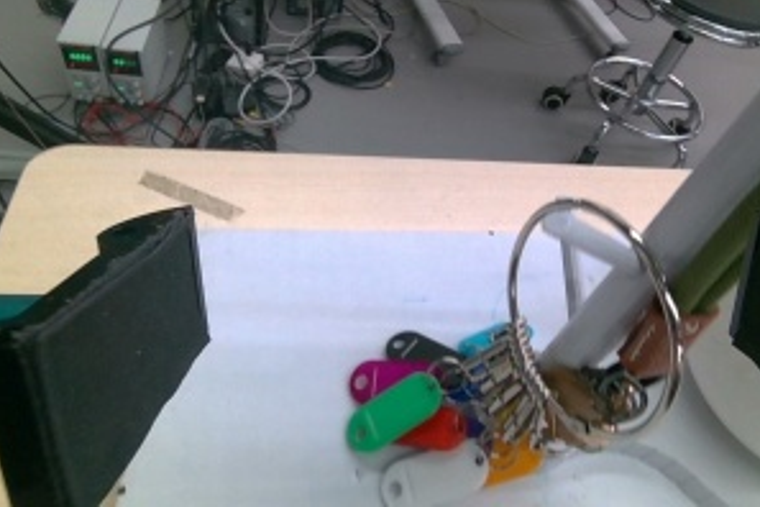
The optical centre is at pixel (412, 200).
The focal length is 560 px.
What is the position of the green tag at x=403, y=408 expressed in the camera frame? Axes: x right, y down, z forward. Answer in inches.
(-0.2, 3.7, 10.0)
